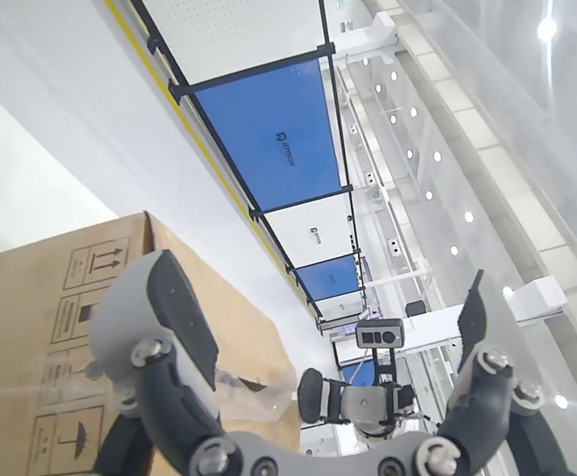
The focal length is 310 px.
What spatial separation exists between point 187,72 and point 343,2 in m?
6.734

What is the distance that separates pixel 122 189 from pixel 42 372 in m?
1.444

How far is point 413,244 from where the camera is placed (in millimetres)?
6817

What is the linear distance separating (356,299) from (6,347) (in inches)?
208.59

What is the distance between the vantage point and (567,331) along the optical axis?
424.1 centimetres

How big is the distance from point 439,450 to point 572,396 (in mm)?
6601

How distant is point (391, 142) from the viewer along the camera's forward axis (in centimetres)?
762.9

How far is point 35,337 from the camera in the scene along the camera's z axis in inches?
8.14

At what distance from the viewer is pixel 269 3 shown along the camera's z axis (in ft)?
6.196

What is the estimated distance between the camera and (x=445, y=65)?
6.161m

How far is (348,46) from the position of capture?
6572 mm

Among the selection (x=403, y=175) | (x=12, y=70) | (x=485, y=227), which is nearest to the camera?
(x=12, y=70)

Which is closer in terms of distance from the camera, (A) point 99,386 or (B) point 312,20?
(A) point 99,386

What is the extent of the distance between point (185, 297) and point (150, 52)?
243.0 cm

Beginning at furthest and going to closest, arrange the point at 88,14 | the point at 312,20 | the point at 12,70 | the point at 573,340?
the point at 573,340
the point at 312,20
the point at 88,14
the point at 12,70

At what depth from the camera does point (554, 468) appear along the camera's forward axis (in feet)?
0.179

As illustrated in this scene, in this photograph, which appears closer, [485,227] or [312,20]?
[312,20]

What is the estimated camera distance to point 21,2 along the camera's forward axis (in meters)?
1.163

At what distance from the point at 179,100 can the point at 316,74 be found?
992mm

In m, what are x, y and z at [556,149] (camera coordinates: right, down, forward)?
(4.260, -1.457, 4.297)

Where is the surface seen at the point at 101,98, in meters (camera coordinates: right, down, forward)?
(-0.848, -0.634, 1.497)

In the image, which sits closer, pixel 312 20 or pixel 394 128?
pixel 312 20

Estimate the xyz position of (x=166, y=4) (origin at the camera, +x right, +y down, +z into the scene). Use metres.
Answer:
(-0.705, -1.343, 1.863)
